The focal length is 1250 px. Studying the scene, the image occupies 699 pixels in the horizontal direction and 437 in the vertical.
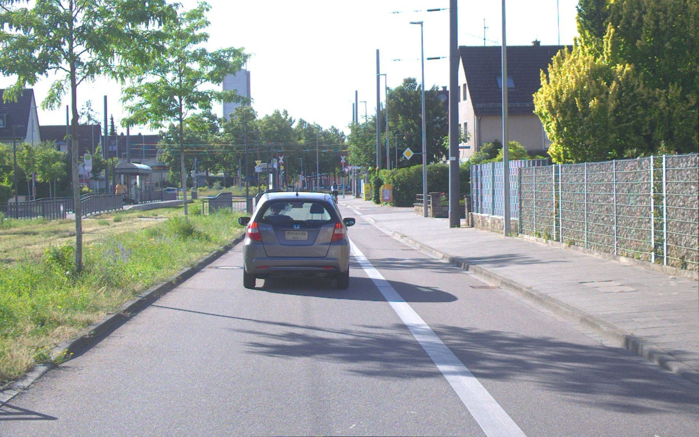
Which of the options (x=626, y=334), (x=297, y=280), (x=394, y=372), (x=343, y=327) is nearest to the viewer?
(x=394, y=372)

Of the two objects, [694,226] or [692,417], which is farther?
[694,226]

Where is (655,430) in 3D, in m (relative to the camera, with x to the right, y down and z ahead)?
(2.10, 1.47, 8.52)

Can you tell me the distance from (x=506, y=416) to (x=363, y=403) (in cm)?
114

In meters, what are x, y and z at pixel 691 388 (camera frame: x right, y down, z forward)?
(2.83, 1.42, 10.23)

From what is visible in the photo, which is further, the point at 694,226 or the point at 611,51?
the point at 611,51

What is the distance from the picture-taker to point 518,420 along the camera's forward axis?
344 inches

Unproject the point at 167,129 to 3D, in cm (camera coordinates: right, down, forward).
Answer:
(-492, -230, 3412)

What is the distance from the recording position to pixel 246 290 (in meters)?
19.2

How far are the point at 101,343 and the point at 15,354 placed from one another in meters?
1.94

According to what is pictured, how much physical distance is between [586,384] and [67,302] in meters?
7.17

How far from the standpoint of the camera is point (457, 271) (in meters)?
23.9

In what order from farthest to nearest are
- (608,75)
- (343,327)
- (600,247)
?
(608,75)
(600,247)
(343,327)

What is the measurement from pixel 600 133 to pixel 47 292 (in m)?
18.7

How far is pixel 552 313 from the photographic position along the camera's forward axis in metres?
16.2

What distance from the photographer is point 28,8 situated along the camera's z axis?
17.7 meters

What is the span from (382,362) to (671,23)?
2050cm

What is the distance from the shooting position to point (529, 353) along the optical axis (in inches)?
484

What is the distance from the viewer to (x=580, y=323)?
15194 millimetres

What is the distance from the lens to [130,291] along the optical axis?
671 inches

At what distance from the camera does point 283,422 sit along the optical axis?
865cm

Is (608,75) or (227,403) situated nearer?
(227,403)

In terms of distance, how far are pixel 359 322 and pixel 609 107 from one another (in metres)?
17.0
